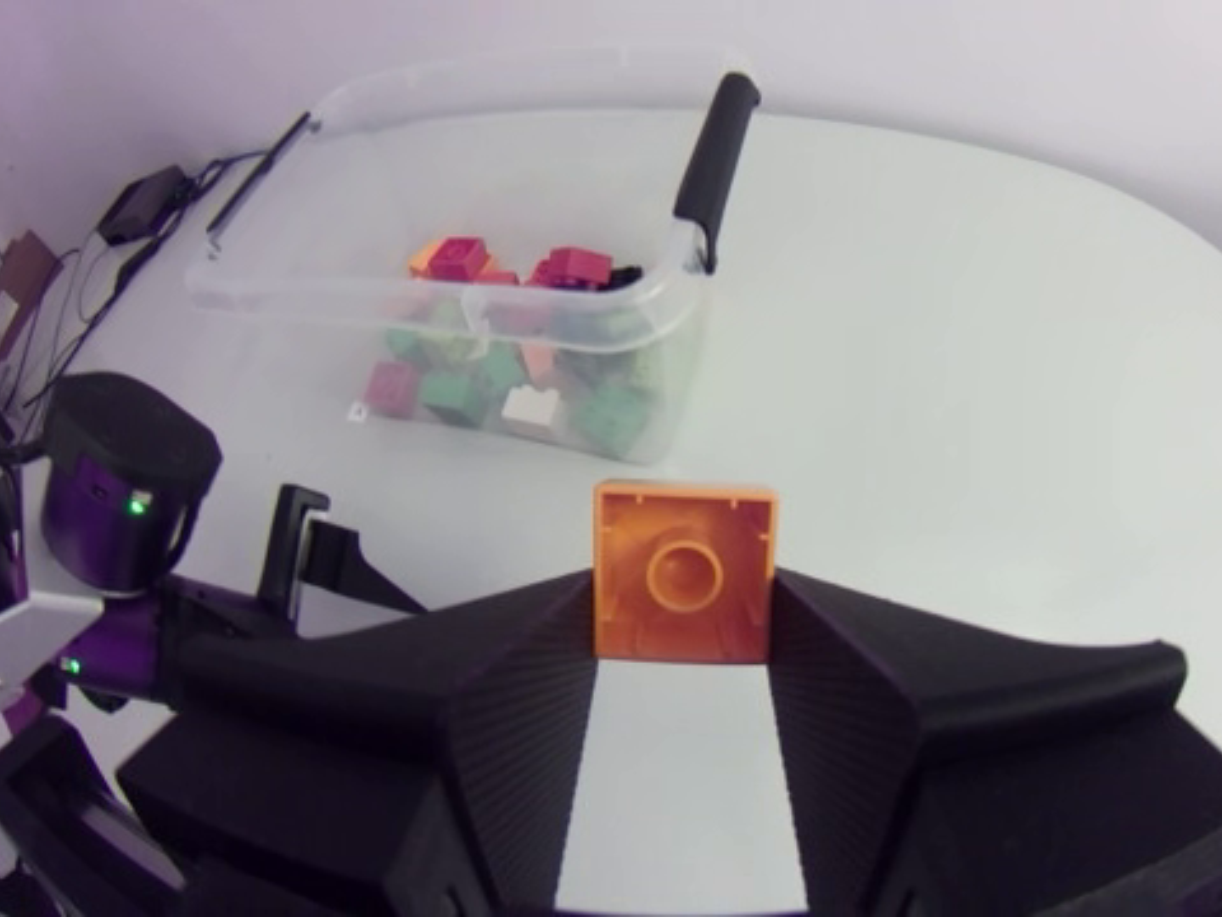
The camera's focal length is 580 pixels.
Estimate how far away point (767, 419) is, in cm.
34.8
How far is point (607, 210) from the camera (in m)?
0.35
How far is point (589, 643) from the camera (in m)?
0.10
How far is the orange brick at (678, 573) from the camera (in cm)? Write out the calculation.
True size ≈ 3.2 cm
Edges: (595, 571), (773, 576)
Size in pixels = sqrt((773 - 595)^2 + (576 - 571)^2) = 178 px
Depth = focal length * true size / size in pixels = 580 * 3.2 / 178 = 10.4 cm
